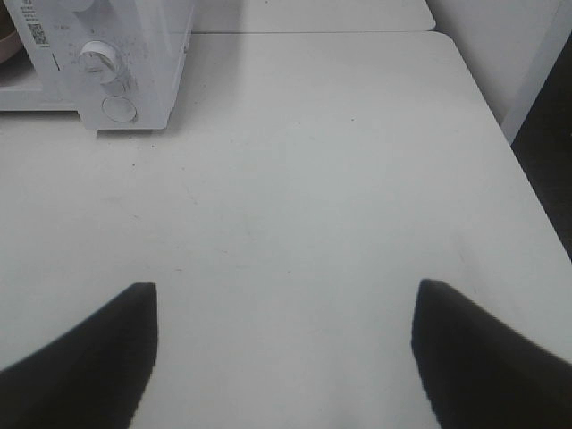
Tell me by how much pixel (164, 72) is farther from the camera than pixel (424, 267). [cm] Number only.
9.3
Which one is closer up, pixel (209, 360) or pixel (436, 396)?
pixel (436, 396)
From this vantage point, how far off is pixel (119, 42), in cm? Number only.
43.1
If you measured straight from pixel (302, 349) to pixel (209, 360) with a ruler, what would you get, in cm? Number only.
7.3
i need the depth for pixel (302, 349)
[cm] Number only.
35.4
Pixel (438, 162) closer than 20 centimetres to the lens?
nope
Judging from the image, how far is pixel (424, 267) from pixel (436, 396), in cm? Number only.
31.3
